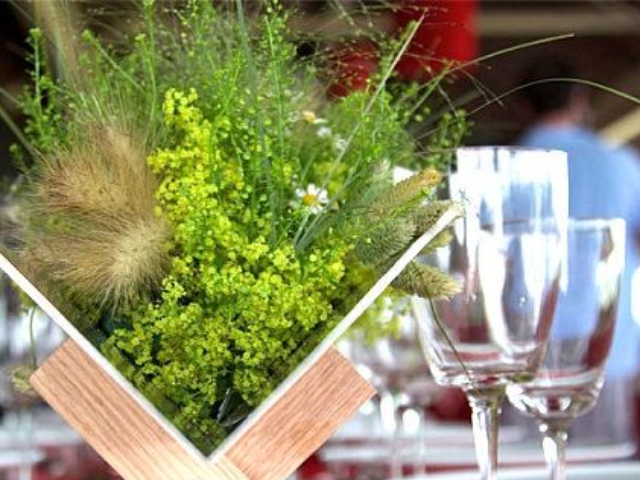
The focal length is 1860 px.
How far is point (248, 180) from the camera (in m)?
0.875
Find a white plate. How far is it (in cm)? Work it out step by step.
Location: (470, 459)
Edges: (318, 453), (634, 450)
Span in pixels = √((634 - 318)² + (453 - 450)²) = 316 px
True span ≈ 23.8 cm
Distance from the camera = focal length × true span / span in pixels = 1860 × 23.8 / 316 = 140.1 cm
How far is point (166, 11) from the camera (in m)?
0.908
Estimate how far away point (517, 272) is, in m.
0.922
